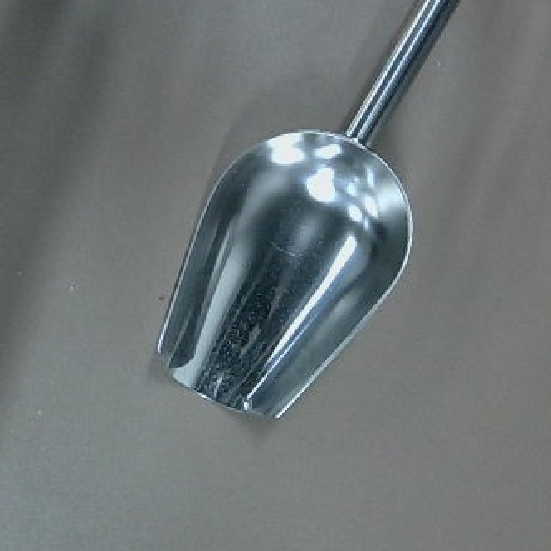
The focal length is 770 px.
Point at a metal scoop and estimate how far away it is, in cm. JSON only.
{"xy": [296, 254], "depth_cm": 37.4}
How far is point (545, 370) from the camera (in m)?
0.409
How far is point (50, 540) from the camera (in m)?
0.385
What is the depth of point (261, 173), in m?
0.364
